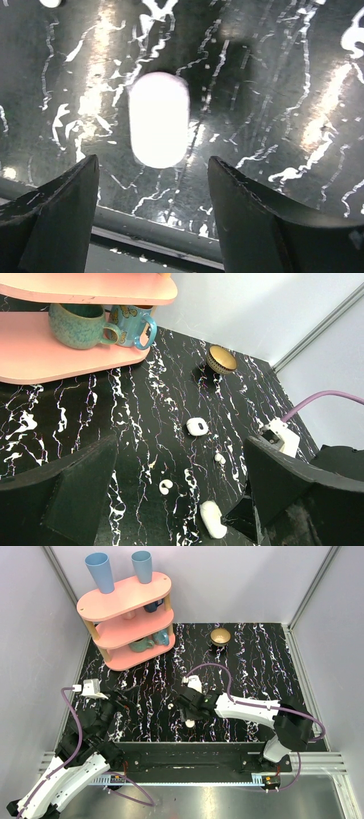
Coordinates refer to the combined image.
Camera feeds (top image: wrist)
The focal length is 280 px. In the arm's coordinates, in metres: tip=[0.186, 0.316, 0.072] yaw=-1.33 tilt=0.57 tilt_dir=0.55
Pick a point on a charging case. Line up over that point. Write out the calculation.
Charging case: at (158, 120)
Where the gripper would land: (163, 134)
Offset right in the image ≈ -0.003 m
Offset up in the image ≈ 0.010 m
Image right, in the arm's axes = (cos(yaw), sin(yaw)) = (cos(-1.33), sin(-1.33)) = (0.238, -0.971)
Image up, in the arm's axes = (-sin(yaw), cos(yaw)) = (0.971, 0.238)
Move = offset right * image right + offset up * image up = -0.003 * (0.238, -0.971) + 0.010 * (0.971, 0.238) = (0.009, 0.005) m
Goal = tip + move = (0.186, 0.316) + (0.009, 0.005) = (0.195, 0.321) m
Length of the move = sqrt(0.009^2 + 0.005^2) = 0.010 m
Lined up already (within 0.02 m)? 0.010 < 0.02, so yes
